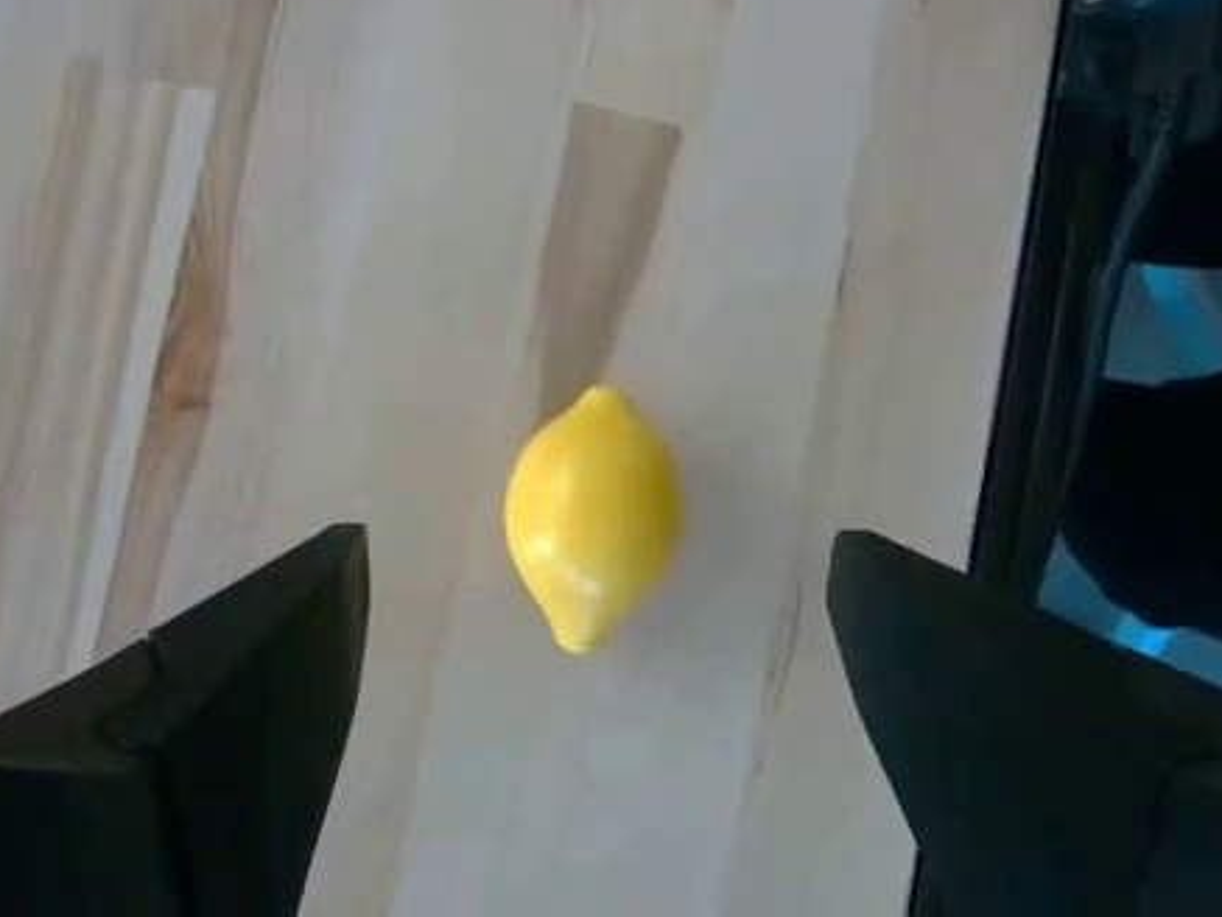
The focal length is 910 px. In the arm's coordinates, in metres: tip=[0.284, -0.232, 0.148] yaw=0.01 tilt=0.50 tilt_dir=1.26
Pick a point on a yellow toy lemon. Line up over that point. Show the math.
Yellow toy lemon: at (597, 507)
Spot straight below the gripper: (467, 555)
Error right in the image ≈ 0.025 m
Error up in the image ≈ 0.012 m
Image right, in the arm's axes = (cos(yaw), sin(yaw)) = (cos(0.01), sin(0.01)) = (1.000, 0.010)
Image up, in the arm's axes = (-sin(yaw), cos(yaw)) = (-0.010, 1.000)
Move = error right × image right + error up × image up = 0.025 × (1.000, 0.010) + 0.012 × (-0.010, 1.000) = (0.025, 0.012) m
Target = tip + move = (0.284, -0.232) + (0.025, 0.012) = (0.309, -0.220) m
Distance to move = √(0.025² + 0.012²) = 0.028 m
Lined up before the move (within 0.02 m)? 0.028 ≥ 0.02, so no
